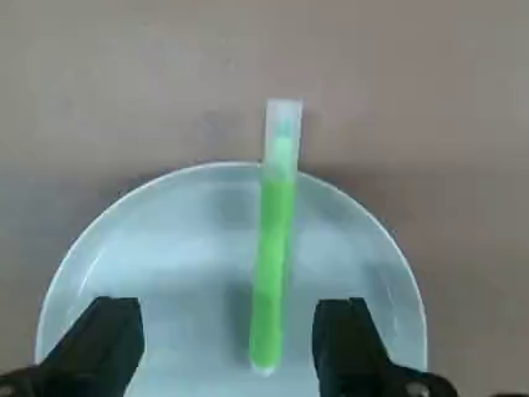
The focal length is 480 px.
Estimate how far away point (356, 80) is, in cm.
24.3
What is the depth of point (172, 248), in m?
0.233
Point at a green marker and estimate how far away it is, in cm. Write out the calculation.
Location: (275, 233)
Endpoints: (264, 374), (285, 99)
Apparent span = √((285 - 264)² + (374 - 99)²) = 276 px
Physical span ≈ 13.5 cm
Depth = focal length × physical span / apparent span = 480 × 13.5 / 276 = 23.5 cm
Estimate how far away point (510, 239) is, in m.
0.253
